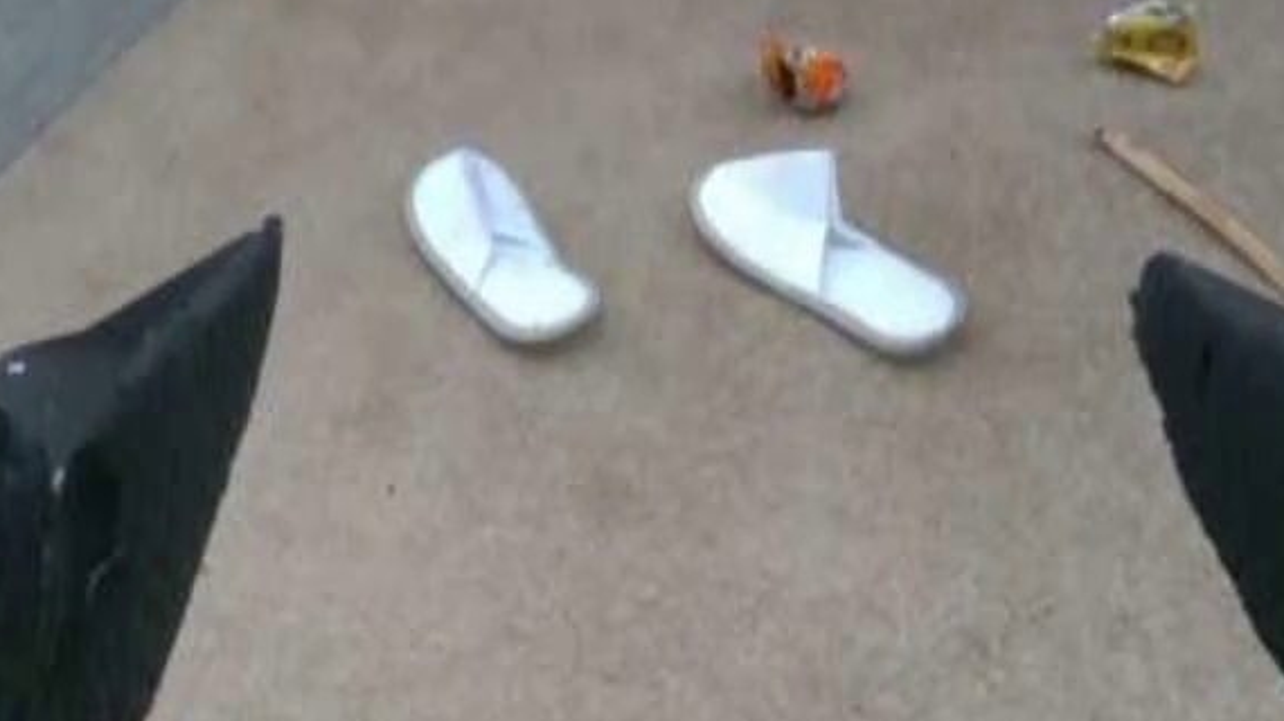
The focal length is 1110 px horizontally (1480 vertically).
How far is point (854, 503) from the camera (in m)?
0.725
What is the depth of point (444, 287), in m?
0.926
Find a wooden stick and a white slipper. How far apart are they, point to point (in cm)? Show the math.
Wooden stick: at (1192, 199), depth ≈ 93.0 cm
White slipper: at (764, 210), depth ≈ 91.9 cm
Gap in the image plane ≈ 36.3 cm
Depth gap = 93.0 − 91.9 = 1.1 cm
Total distance = √(gap in the image plane² + depth gap²) = √(36.3² + 1.1²) = 36.3 cm
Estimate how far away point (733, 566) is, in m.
0.695
